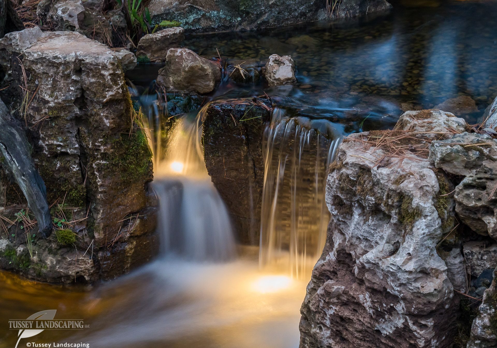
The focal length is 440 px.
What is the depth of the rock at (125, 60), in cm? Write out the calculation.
Opposite edges: (114, 48), (125, 72)
Real size ≈ 30.6 cm
Apparent size = √((125 − 114)² + (72 − 48)²) = 26 px
Distance = focal length × real size ÷ apparent size = 440 × 30.6 ÷ 26 = 517.8 cm
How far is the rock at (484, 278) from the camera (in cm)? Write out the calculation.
Opposite edges: (493, 269), (478, 287)
Real size ≈ 11.8 cm
Apparent size = √((493 − 478)² + (287 − 269)²) = 23 px
Distance = focal length × real size ÷ apparent size = 440 × 11.8 ÷ 23 = 225.7 cm
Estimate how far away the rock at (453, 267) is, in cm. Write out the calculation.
Opposite edges: (449, 251), (466, 291)
Real size ≈ 22.3 cm
Apparent size = √((466 − 449)² + (291 − 251)²) = 43 px
Distance = focal length × real size ÷ apparent size = 440 × 22.3 ÷ 43 = 228.2 cm
